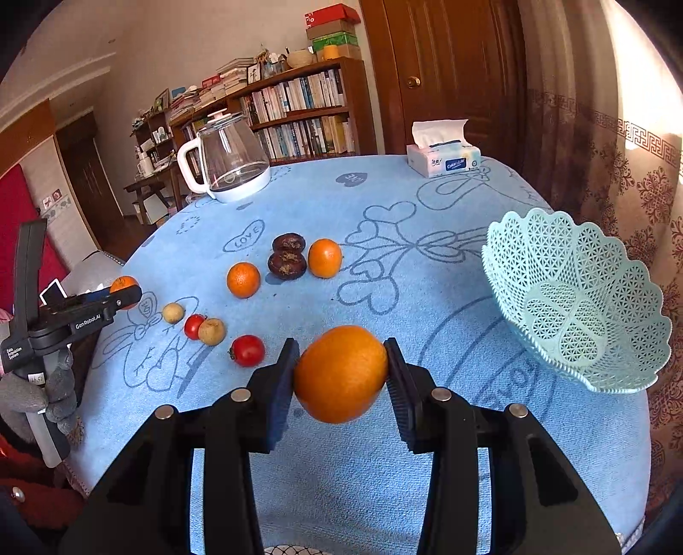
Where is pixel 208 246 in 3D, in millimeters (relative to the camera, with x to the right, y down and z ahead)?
(-215, -55, 393)

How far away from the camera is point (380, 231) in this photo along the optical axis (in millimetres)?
334

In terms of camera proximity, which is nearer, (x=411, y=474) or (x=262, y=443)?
(x=262, y=443)

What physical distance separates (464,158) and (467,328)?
0.377 metres

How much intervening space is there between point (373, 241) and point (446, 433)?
275 mm

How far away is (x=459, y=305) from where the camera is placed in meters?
0.223

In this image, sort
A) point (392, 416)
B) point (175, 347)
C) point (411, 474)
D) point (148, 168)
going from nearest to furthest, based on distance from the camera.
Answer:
1. point (411, 474)
2. point (392, 416)
3. point (175, 347)
4. point (148, 168)

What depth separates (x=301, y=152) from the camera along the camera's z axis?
1.416 m

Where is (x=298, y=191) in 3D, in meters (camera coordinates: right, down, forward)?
(-0.078, -0.169, 0.483)

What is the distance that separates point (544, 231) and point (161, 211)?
352.7 centimetres

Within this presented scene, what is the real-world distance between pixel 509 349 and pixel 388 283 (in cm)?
13.4

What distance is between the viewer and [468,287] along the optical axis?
0.776 feet

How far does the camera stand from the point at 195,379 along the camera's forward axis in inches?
8.07

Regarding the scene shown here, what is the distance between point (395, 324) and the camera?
0.222 m

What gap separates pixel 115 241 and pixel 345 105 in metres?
3.721

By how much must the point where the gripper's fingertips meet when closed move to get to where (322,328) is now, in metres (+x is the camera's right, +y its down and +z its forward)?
(-0.015, 0.008, 0.105)

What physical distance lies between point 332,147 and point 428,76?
0.668 meters

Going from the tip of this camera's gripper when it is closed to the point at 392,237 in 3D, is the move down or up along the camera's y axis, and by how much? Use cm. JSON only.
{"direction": "up", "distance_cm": 9.0}

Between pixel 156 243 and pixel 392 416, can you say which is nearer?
pixel 392 416

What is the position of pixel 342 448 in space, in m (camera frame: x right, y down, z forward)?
(0.002, 0.111, 0.148)

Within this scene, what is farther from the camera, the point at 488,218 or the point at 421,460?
the point at 488,218

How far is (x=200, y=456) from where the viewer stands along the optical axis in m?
0.144

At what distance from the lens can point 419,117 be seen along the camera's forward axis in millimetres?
1151

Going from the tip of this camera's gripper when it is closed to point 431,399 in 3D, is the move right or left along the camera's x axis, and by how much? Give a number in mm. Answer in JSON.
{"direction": "right", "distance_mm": 29}

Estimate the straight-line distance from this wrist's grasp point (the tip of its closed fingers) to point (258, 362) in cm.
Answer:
11.2

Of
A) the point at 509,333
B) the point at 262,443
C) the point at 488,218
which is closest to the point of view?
the point at 262,443

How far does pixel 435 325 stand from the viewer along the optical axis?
0.213 m
